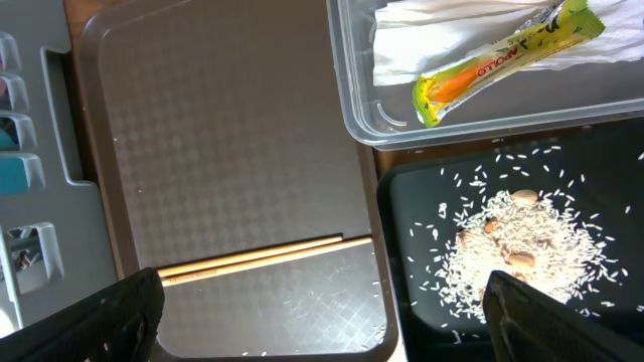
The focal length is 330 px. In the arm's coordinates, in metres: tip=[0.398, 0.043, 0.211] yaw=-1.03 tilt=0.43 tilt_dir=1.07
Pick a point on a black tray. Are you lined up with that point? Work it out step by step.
Black tray: pixel (598, 154)
Where the gripper would land: (372, 205)
Error right in the image ≈ 0.176 m
Error up in the image ≈ 0.047 m
Image right, in the arm's axes = (cos(yaw), sin(yaw)) = (cos(-1.03), sin(-1.03)) = (0.515, -0.857)
Image up, in the arm's axes = (-sin(yaw), cos(yaw)) = (0.857, 0.515)
Move = error right × image right + error up × image up = 0.176 × (0.515, -0.857) + 0.047 × (0.857, 0.515) = (0.131, -0.127) m
Target = tip + move = (0.398, 0.043) + (0.131, -0.127) = (0.529, -0.084) m
Length of the move = √(0.131² + (-0.127)²) = 0.182 m
Lined up (within 0.02 m)? 0.182 ≥ 0.02, so no
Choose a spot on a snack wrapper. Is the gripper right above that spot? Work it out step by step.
Snack wrapper: pixel (571, 25)
Where the gripper would land: (372, 205)
Error right in the image ≈ 0.139 m
Error up in the image ≈ 0.136 m
Image right, in the arm's axes = (cos(yaw), sin(yaw)) = (cos(-1.03), sin(-1.03)) = (0.515, -0.857)
Image up, in the arm's axes = (-sin(yaw), cos(yaw)) = (0.857, 0.515)
Move = error right × image right + error up × image up = 0.139 × (0.515, -0.857) + 0.136 × (0.857, 0.515) = (0.188, -0.049) m
Target = tip + move = (0.398, 0.043) + (0.188, -0.049) = (0.586, -0.006) m
Length of the move = √(0.188² + (-0.049)²) = 0.194 m
Lined up (within 0.02 m)? 0.194 ≥ 0.02, so no
